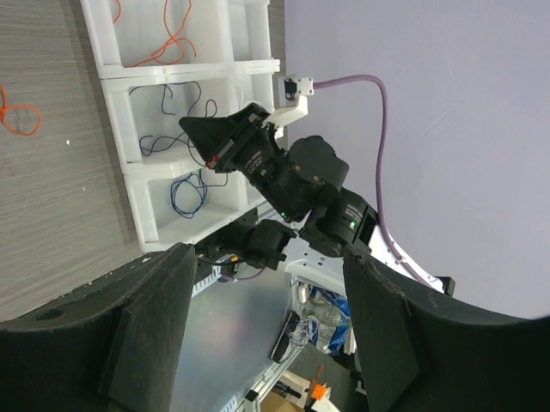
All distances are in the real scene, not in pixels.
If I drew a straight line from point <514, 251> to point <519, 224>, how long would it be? approx. 5.9 cm
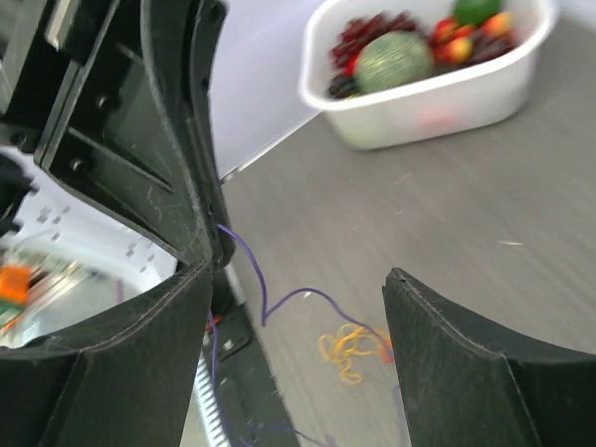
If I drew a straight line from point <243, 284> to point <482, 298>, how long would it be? approx. 37.0 cm
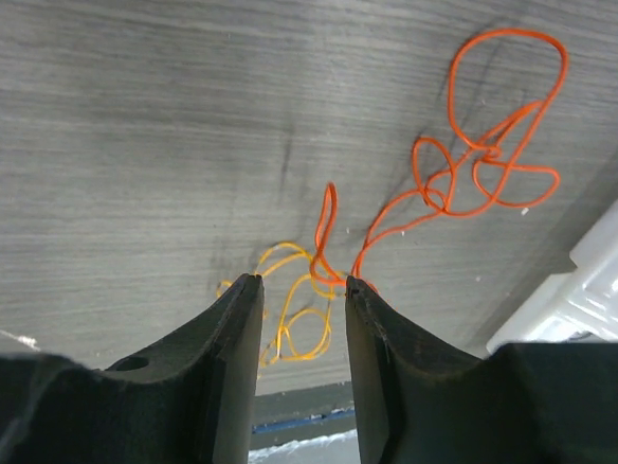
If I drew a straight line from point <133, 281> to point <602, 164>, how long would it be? approx. 26.1 cm
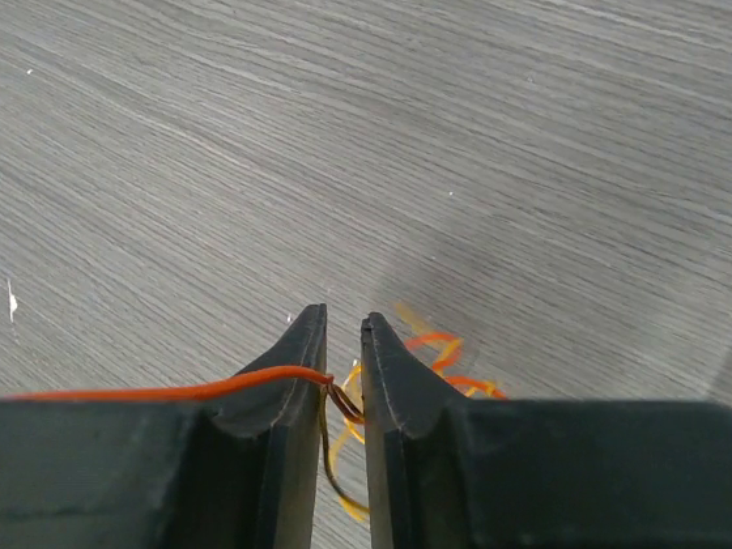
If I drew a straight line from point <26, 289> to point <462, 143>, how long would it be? approx. 23.8 cm
